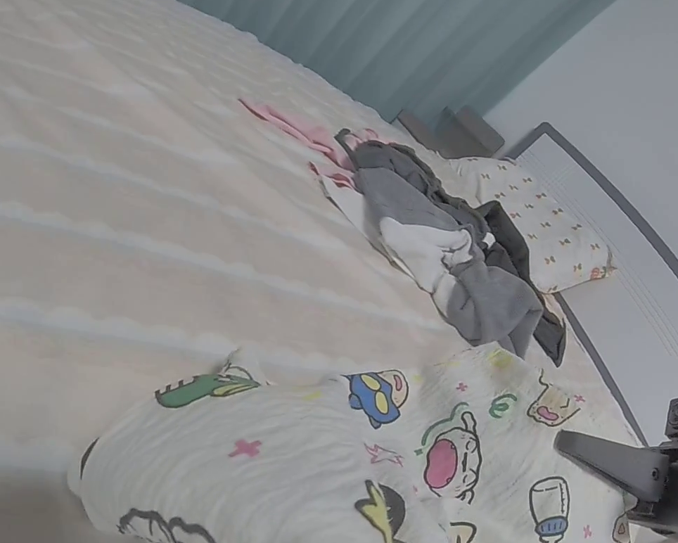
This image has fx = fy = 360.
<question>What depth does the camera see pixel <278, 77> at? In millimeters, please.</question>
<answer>799 millimetres</answer>
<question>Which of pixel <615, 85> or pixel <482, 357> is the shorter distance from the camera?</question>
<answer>Pixel <482, 357></answer>
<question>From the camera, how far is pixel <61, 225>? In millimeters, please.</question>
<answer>216 millimetres</answer>
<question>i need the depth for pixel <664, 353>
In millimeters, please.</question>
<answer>919 millimetres</answer>
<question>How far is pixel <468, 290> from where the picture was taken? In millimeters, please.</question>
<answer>461 millimetres</answer>
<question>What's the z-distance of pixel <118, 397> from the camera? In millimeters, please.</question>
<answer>161 millimetres</answer>
